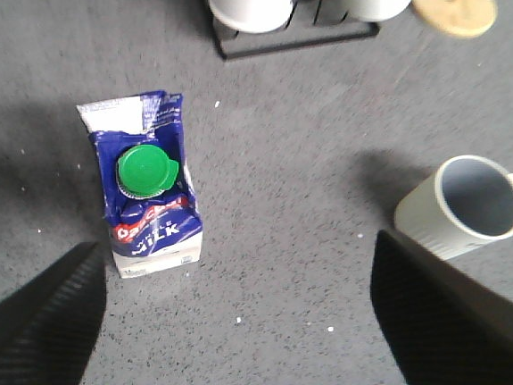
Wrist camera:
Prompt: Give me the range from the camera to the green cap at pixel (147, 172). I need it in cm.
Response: 26.5 cm.

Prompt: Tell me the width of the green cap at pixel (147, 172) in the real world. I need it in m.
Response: 0.036 m.

